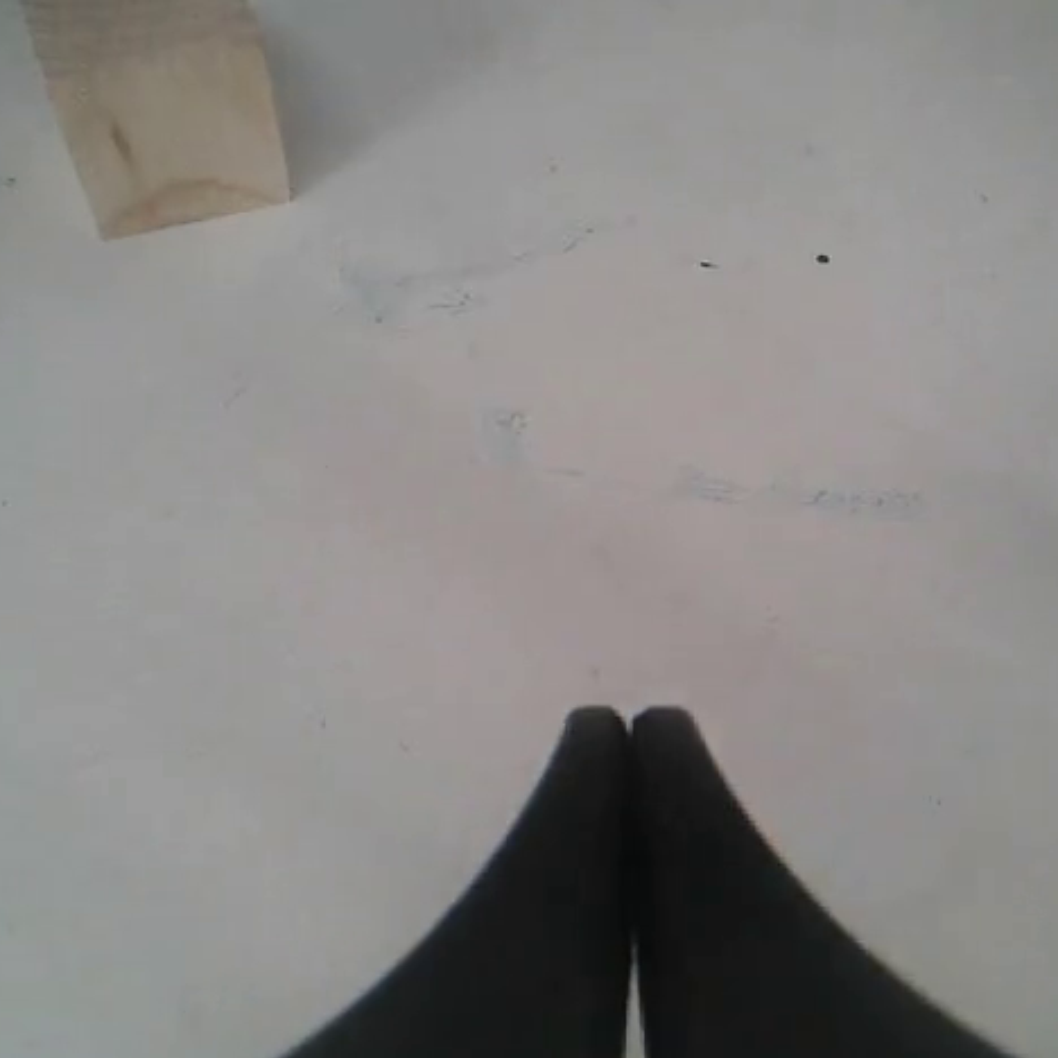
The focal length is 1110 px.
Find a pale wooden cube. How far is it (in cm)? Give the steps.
Pixel: (159, 116)
Edge pixels: (58, 121), (269, 78)
Span in the image = sqrt((269 - 58)^2 + (121 - 78)^2) = 215 px
True span ≈ 6.0 cm
Depth = focal length * true span / span in the image = 1110 * 6.0 / 215 = 31.0 cm
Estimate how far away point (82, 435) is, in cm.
32.6
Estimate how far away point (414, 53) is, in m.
0.440
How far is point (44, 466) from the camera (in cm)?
31.9
